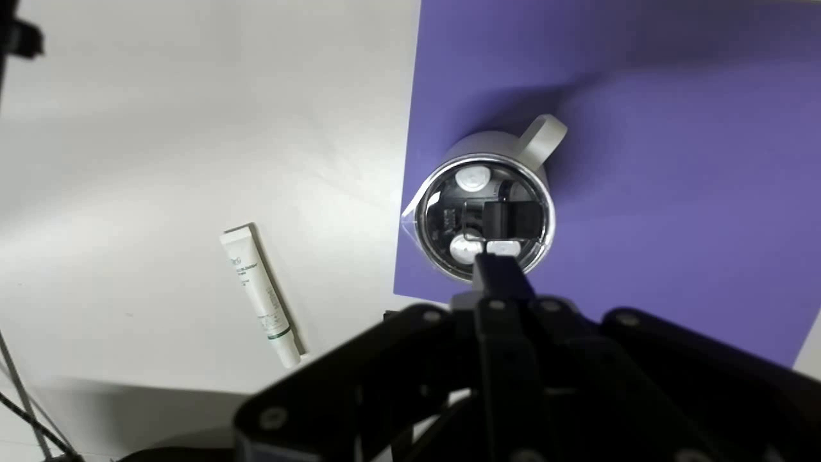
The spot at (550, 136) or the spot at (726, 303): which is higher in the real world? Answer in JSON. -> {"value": "spot at (550, 136)"}
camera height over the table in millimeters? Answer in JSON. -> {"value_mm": 372}
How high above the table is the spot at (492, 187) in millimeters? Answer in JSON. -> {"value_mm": 90}
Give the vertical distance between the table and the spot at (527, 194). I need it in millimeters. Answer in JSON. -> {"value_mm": 94}
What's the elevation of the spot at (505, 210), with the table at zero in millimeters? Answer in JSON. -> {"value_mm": 99}
